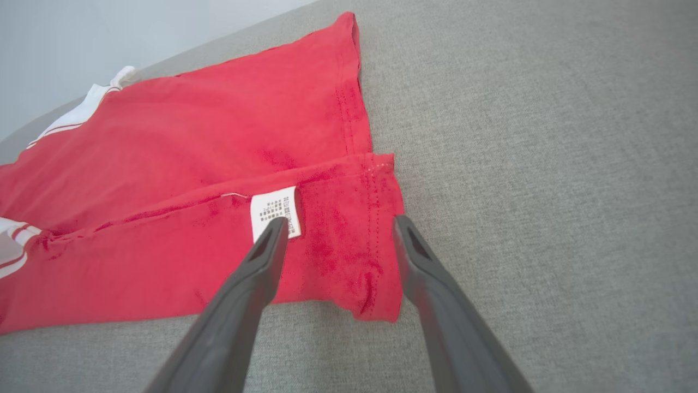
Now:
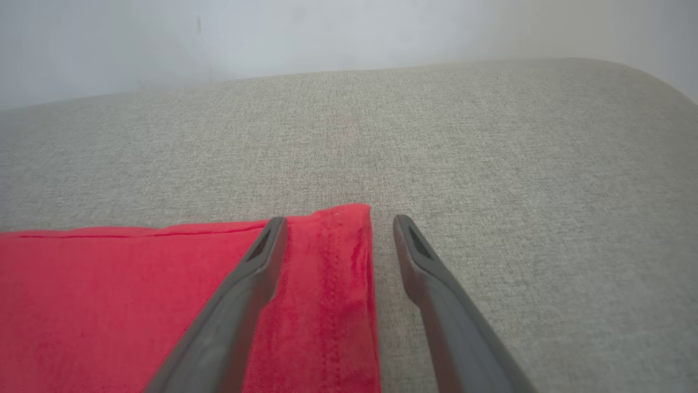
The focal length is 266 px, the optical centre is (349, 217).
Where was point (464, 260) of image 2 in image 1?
[403, 28]
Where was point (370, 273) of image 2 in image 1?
[358, 42]
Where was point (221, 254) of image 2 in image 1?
[291, 56]
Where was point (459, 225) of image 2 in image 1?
[402, 19]
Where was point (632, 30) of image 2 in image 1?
out of view
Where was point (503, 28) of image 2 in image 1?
out of view
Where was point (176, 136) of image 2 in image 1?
[257, 33]
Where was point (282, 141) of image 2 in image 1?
[313, 18]
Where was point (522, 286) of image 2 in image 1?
[429, 29]
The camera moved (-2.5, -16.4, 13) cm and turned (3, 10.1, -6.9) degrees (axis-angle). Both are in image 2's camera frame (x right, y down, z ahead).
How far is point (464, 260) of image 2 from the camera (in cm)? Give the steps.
Match in image 1: (403, 28)
Lens distortion: small
Without the rotation = (403, 28) rotated by (-3, -10.1, 6.9) degrees = (375, 57)
Shift in y = 57 - 260 = -203 px
Pixels from centre = 57 - 217 = -160 px
Depth = (focal length * move down - pixels from centre * move ahead) / shift = (266 * (-16.4) - (-160) * 13) / (-203) = (-4362.4 - (-2080)) / (-203) = -2282.4 / (-203) = 11.2 cm
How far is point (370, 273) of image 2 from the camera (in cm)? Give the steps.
Match in image 1: (358, 42)
Lens distortion: small
Without the rotation = (358, 42) rotated by (-3, -10.1, 6.9) degrees = (331, 60)
Shift in y = 60 - 273 = -213 px
Pixels from centre = 60 - 217 = -157 px
Depth = (focal length * move down - pixels from centre * move ahead) / shift = (266 * (-16.4) - (-157) * 13) / (-213) = (-4362.4 - (-2041)) / (-213) = -2321.4 / (-213) = 10.9 cm
